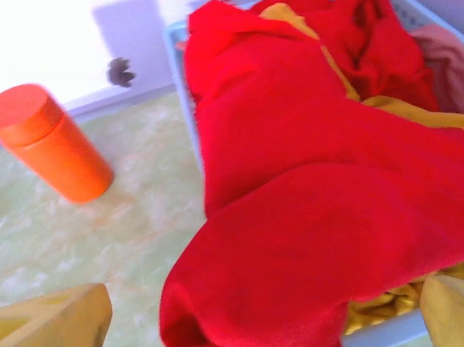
- How far are the gripper fingertips from the orange cylinder?
1) 41 cm
2) 23 cm
- 2
